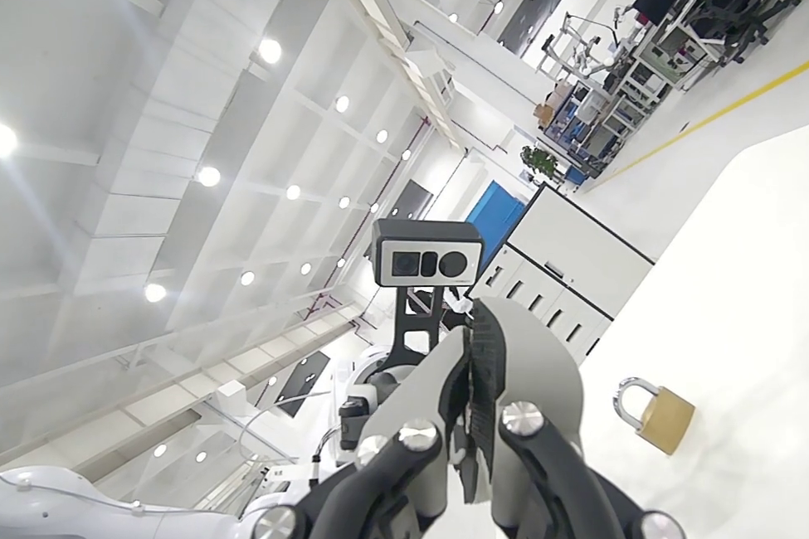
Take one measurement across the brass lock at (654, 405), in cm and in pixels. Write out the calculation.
Actual size ≈ 4.3 cm
Endpoints: (636, 433), (666, 388)
Apparent size = √((666 - 636)² + (433 - 388)²) = 54 px
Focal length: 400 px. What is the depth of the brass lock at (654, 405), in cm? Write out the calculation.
Distance from the camera = focal length × actual size / apparent size = 400 × 4.3 / 54 = 31.9 cm
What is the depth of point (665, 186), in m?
3.08
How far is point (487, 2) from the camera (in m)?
5.68
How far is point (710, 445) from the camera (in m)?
0.27
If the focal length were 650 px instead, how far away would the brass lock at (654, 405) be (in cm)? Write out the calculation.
Distance from the camera = focal length × actual size / apparent size = 650 × 4.3 / 54 = 51.8 cm
